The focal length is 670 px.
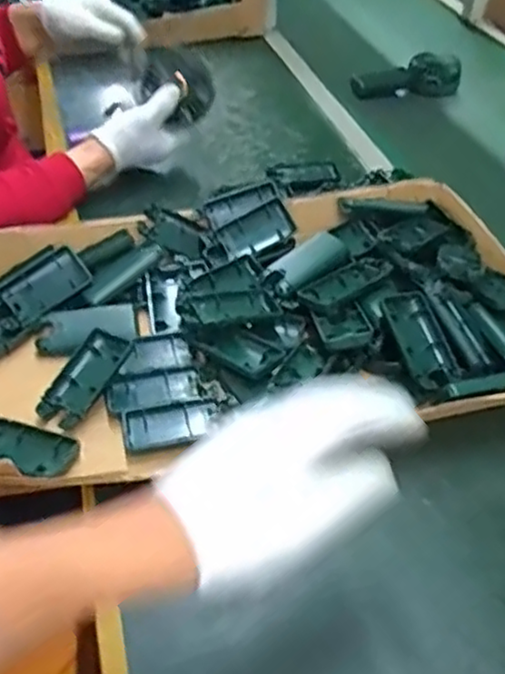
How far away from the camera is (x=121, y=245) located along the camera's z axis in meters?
0.70

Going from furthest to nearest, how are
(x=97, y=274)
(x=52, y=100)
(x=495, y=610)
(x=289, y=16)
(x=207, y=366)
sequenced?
(x=289, y=16), (x=52, y=100), (x=97, y=274), (x=207, y=366), (x=495, y=610)

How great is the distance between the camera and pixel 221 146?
97.9 centimetres

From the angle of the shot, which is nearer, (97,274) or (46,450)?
(46,450)

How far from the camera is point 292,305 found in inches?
25.54

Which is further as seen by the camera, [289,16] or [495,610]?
[289,16]

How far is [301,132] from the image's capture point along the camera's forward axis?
101.0cm

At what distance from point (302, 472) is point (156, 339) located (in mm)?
317

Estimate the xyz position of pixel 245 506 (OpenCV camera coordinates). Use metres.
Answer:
(-0.003, 0.086, 0.335)

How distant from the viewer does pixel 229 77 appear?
114.7 centimetres

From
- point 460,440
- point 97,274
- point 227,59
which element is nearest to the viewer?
point 460,440

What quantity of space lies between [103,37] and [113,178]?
0.27 metres

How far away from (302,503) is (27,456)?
295 mm

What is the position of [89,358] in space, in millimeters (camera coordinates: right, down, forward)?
(-141, 20, 596)

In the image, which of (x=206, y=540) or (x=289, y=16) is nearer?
(x=206, y=540)

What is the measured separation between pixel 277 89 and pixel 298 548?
0.93 meters

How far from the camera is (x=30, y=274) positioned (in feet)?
2.19

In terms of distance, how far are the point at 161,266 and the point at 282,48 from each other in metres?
0.78

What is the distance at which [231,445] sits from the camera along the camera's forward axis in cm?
35.1

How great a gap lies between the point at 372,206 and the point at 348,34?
93.9 centimetres

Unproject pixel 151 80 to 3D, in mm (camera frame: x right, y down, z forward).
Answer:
(-124, -314, 880)

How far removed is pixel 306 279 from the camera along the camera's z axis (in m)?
0.65

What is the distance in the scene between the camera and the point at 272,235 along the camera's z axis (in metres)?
0.71
